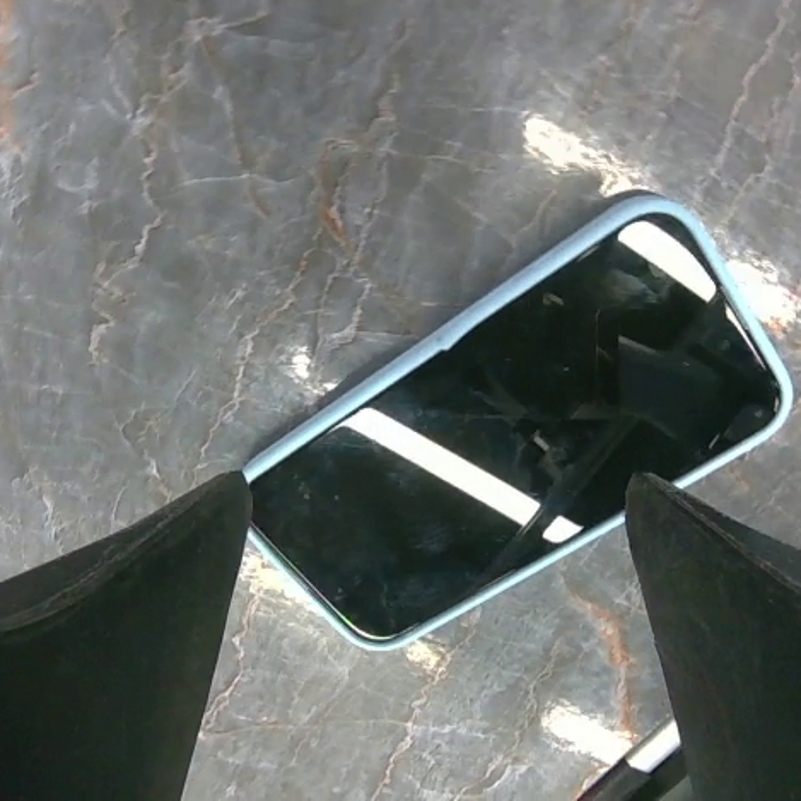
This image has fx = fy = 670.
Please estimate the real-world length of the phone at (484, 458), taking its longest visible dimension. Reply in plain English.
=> At full length, the phone at (484, 458) measures close to 149 mm.
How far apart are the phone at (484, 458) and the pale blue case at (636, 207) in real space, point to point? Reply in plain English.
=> A string stretched from the phone at (484, 458) to the pale blue case at (636, 207) would measure 77 mm.
